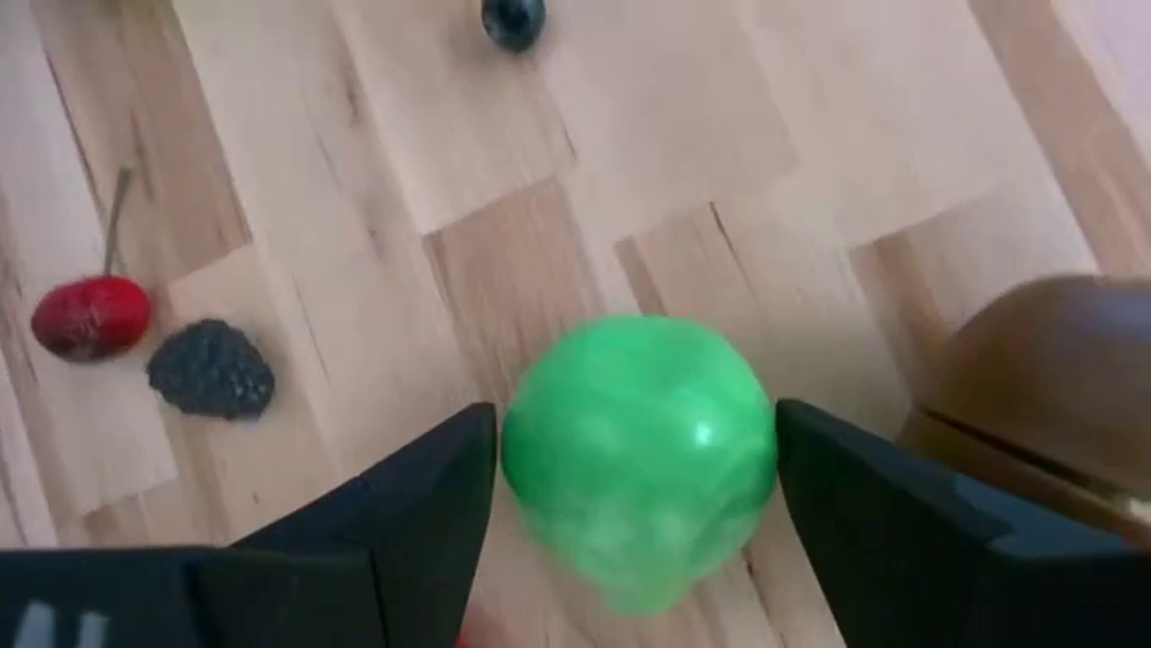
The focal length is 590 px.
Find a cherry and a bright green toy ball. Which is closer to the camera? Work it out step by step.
Cherry: at (90, 310), depth ≈ 14.4 cm
Bright green toy ball: at (641, 449), depth ≈ 9.2 cm
Depths: 9.2 < 14.4
Closer: bright green toy ball
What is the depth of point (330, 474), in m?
0.15
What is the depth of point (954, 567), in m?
0.06
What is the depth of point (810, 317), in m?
0.13
